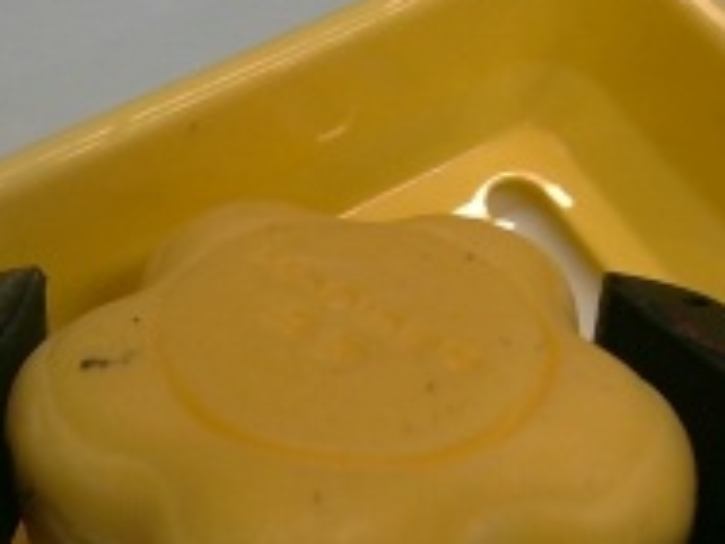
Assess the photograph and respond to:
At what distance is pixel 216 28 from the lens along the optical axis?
0.160 m

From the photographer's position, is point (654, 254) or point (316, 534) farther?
point (654, 254)

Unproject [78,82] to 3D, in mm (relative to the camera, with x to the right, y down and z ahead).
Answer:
(-54, -36, 152)

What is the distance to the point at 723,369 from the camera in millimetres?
79

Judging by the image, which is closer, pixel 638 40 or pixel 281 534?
pixel 281 534

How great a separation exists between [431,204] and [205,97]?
43 millimetres

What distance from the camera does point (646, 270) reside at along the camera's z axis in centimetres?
13.4

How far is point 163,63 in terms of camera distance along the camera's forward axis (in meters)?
0.156

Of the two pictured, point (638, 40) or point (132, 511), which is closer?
point (132, 511)

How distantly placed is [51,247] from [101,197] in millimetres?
10

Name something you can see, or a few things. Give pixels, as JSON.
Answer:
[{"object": "yellow flower-shaped soap", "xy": [347, 396]}]

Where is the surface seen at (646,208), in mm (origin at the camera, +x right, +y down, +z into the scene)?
(42, -10, 135)

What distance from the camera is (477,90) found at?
0.444 ft

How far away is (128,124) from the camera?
10.6cm

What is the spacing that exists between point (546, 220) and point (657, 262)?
0.057ft

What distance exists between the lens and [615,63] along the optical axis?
0.132 m

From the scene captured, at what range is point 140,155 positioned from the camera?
0.355ft
